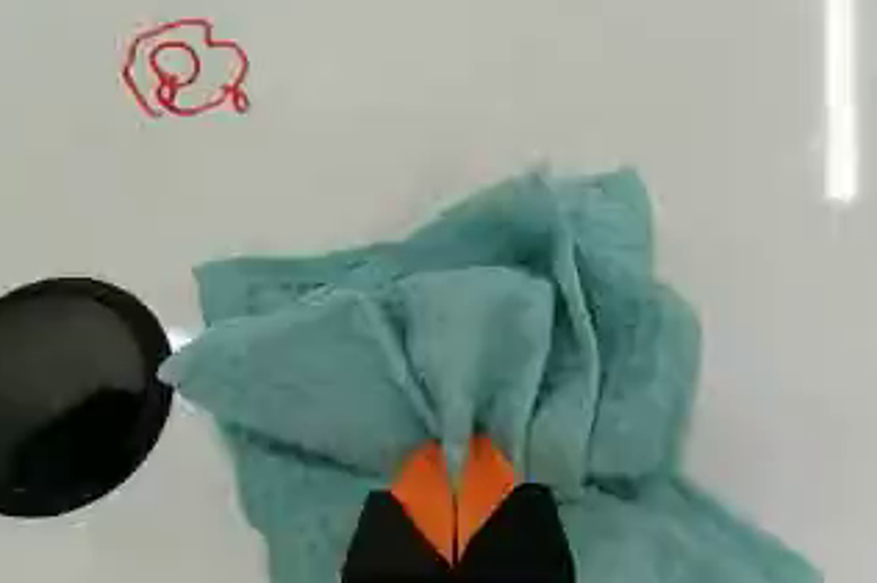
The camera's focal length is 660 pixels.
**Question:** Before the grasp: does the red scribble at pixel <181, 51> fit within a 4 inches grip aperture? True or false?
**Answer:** true

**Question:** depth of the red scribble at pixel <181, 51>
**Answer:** 11.1 inches or so.

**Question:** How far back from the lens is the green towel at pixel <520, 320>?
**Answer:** About 6.8 inches.

